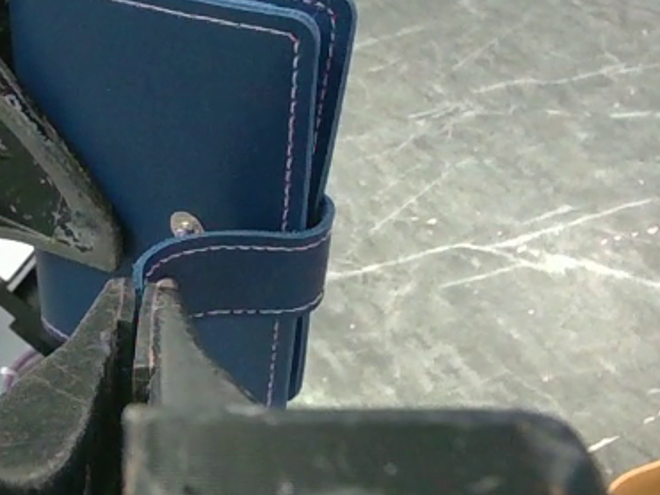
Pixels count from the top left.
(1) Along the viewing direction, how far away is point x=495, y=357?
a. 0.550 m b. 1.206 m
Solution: a
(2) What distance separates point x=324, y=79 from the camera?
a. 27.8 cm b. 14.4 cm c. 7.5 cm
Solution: b
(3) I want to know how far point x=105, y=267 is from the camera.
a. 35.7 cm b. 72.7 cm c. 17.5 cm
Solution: c
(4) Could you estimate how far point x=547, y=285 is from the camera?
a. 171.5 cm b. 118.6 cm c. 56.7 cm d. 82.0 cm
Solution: c
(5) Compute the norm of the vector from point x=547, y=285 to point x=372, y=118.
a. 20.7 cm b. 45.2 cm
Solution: a
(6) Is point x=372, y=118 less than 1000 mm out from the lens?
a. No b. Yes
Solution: b
